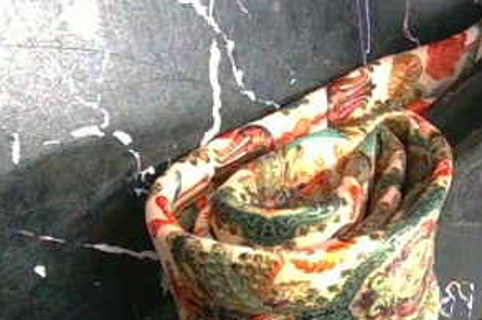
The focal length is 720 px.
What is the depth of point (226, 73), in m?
0.140
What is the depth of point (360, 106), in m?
0.167
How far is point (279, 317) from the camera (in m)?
0.111
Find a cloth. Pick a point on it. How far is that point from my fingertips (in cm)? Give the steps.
Where the fingertips would meet: at (328, 316), depth ≈ 14.9 cm
Cloth: at (292, 211), depth ≈ 12.3 cm
Ahead = object depth - fingertip depth = 12.3 - 14.9 = -2.6 cm
Right of the fingertips ≈ -0.6 cm
Down from the fingertips ≈ -2.1 cm
Total distance = sqrt(ahead^2 + right^2 + down^2) = sqrt((-2.6)^2 + (-0.6)^2 + (-2.1)^2) = 3.4 cm
